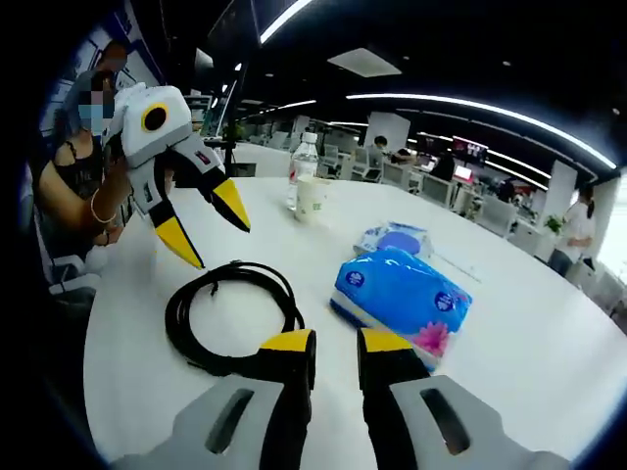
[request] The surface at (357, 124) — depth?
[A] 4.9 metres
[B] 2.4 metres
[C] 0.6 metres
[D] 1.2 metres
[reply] A
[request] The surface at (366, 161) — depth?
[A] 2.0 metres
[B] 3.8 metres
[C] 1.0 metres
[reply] B
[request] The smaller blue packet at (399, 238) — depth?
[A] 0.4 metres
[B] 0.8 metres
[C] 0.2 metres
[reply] A
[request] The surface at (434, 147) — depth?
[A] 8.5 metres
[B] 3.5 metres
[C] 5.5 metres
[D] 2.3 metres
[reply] B
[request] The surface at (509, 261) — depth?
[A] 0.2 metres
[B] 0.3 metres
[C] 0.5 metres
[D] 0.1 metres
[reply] C
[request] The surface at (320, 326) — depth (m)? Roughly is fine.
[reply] 0.2 metres
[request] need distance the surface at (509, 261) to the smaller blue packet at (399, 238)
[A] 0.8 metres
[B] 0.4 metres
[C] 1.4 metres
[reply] B
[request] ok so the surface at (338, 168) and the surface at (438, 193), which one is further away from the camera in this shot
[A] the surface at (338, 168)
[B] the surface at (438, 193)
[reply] A
